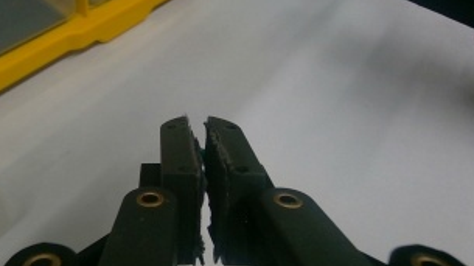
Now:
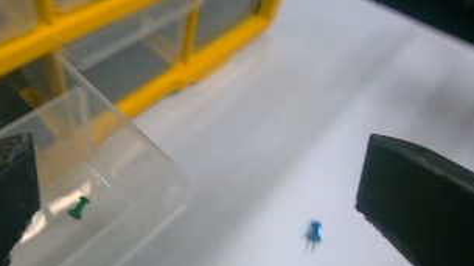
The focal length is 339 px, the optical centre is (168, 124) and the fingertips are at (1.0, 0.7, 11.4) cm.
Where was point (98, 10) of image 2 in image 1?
out of view
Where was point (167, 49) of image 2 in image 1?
out of view
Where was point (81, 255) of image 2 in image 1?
out of view
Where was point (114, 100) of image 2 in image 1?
out of view
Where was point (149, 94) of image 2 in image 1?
[36, 50]
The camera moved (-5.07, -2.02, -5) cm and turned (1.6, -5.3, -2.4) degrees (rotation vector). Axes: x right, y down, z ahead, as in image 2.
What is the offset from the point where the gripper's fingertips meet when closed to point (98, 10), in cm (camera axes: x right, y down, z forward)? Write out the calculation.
In image 1: out of view, so can't triangulate
Depth ≈ 18.7 cm
Right of the camera = (x − centre x) × depth ÷ focal length = (98 − 168) × 18.7 ÷ 339 = -3.9 cm
Down from the camera = (y − centre y) × depth ÷ focal length = (10 − 124) × 18.7 ÷ 339 = -6.3 cm
From the fingertips = (right, down, depth) − fingertips = (-3.9, -6.3, 18.7) − (1.0, 0.7, 11.4) = (-4.9, -7.0, 7.3) cm
Would the fingertips close on that exact spot? no
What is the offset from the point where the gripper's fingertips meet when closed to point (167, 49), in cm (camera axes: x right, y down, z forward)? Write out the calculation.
In image 1: out of view, so can't triangulate
Depth ≈ 27.7 cm
Right of the camera = (x − centre x) × depth ÷ focal length = (167 − 168) × 27.7 ÷ 339 = -0.1 cm
Down from the camera = (y − centre y) × depth ÷ focal length = (49 − 124) × 27.7 ÷ 339 = -6.1 cm
From the fingertips = (right, down, depth) − fingertips = (-0.1, -6.1, 27.7) − (1.0, 0.7, 11.4) = (-1.1, -6.8, 16.3) cm
Would the fingertips close on that exact spot? no
